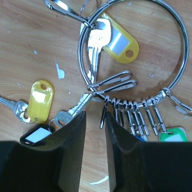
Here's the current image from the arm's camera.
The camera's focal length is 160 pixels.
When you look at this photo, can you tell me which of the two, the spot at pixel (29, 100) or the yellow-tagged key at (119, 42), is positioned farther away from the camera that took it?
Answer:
the spot at pixel (29, 100)
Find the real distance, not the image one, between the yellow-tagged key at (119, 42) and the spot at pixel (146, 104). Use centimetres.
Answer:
5.5 cm
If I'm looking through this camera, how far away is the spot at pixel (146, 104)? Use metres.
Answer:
0.126 m
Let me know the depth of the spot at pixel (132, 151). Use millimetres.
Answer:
40 mm
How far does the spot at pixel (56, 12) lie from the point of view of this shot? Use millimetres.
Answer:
125 mm
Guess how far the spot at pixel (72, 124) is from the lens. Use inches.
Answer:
4.3 in
